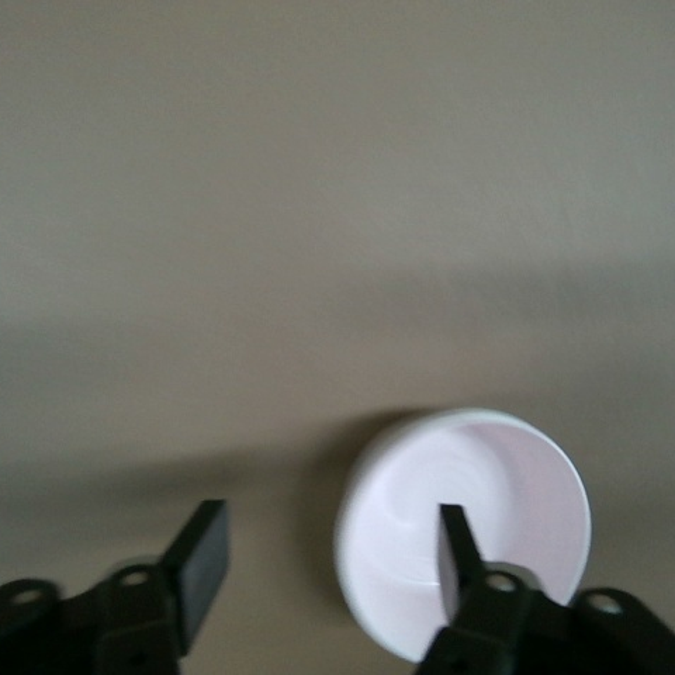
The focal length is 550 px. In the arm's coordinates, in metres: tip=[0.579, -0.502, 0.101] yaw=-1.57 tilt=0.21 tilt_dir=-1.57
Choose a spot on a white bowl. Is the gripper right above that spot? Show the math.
White bowl: at (481, 460)
Going straight down, the gripper lands at: (300, 451)
Gap right in the picture ≈ 0.087 m
Gap up in the picture ≈ -0.006 m
Picture right, in the arm's axes = (cos(yaw), sin(yaw)) = (cos(-1.57), sin(-1.57)) = (0.001, -1.000)
Picture up, in the arm's axes = (-sin(yaw), cos(yaw)) = (1.000, 0.001)
Move = gap right * picture right + gap up * picture up = 0.087 * (0.001, -1.000) + (-0.006) * (1.000, 0.001) = (-0.006, -0.087) m
New position = tip + move = (0.579, -0.502) + (-0.006, -0.087) = (0.573, -0.589) m
Length of the move = sqrt((-0.006)^2 + (-0.087)^2) = 0.087 m
Lined up (within 0.02 m)? 0.087 >= 0.02, so no
